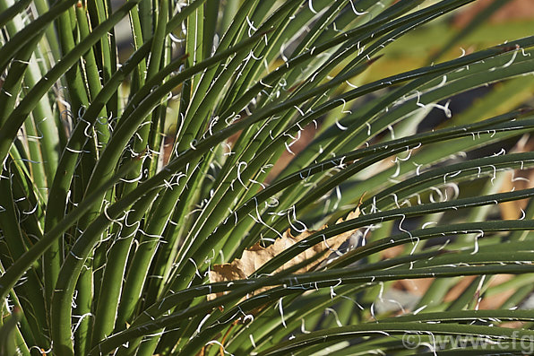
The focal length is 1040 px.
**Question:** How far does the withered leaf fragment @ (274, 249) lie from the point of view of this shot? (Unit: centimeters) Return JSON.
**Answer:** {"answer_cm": 57.4}

